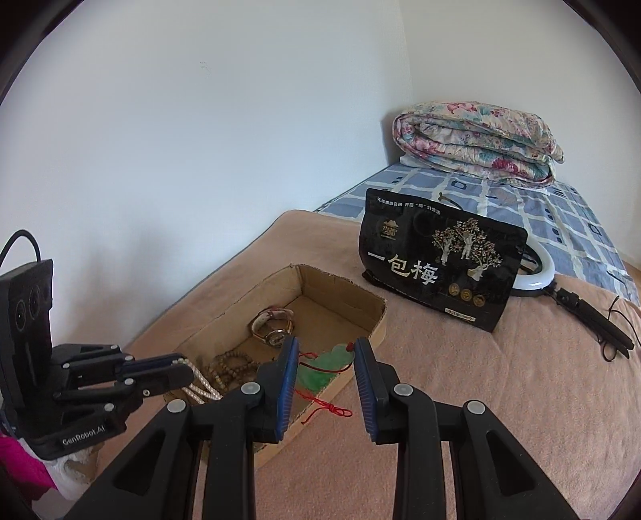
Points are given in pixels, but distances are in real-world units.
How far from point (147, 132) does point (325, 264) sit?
16.69 inches

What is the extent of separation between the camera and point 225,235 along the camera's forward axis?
511 millimetres

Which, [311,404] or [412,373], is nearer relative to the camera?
[311,404]

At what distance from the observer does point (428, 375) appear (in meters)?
0.258

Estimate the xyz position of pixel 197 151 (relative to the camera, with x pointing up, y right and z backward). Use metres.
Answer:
(0.246, -0.242, -0.390)

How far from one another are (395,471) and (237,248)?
52.4 cm

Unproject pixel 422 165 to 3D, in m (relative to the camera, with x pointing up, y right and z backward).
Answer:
(0.485, 0.434, -0.919)

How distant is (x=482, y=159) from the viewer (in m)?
0.748

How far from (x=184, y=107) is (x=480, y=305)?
587 mm

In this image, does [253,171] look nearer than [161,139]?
No

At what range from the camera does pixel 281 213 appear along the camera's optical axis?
0.621 metres

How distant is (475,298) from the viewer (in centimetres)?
27.4

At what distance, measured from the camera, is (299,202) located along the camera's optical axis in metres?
0.663

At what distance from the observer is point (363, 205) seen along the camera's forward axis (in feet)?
2.273

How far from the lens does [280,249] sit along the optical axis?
1.717 ft

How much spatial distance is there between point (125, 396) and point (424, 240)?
1.160 feet

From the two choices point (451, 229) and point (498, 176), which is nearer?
point (451, 229)
